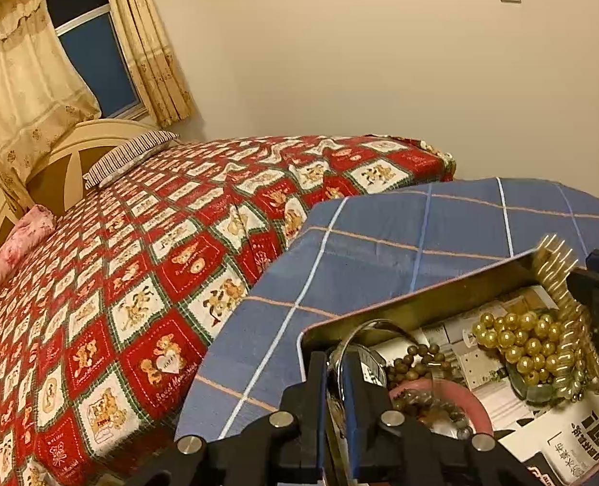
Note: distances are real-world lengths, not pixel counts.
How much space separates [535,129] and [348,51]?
1.00m

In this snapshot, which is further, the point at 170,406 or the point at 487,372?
the point at 170,406

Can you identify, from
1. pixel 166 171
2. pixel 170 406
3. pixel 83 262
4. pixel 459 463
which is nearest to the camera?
pixel 459 463

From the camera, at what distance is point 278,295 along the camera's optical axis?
265mm

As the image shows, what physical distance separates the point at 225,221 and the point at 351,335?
0.948ft

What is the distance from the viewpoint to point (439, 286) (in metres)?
0.17

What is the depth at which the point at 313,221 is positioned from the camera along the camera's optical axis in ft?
1.03

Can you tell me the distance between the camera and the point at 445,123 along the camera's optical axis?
1.22 metres

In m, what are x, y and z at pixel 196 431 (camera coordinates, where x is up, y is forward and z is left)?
(-0.133, 0.174, 0.080)

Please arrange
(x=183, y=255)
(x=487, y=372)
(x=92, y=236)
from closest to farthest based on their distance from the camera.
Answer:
(x=487, y=372), (x=183, y=255), (x=92, y=236)

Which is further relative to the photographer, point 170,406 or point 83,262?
point 83,262

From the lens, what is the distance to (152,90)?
1.69m

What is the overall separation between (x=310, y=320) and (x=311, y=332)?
56mm

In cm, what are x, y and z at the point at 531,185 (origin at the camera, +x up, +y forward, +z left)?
(8.9, 29.9, -30.1)

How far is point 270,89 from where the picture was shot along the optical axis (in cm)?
194.1

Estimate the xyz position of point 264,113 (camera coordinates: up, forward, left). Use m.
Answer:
(1.010, 2.147, 0.286)

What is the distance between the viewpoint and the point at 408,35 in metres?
1.06

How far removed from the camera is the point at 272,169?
1.781 ft

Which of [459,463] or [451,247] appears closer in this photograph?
[459,463]

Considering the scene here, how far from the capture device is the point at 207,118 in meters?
2.14

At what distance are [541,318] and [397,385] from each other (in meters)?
0.10

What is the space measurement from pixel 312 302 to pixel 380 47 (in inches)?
57.09

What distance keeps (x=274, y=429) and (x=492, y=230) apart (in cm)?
28.8
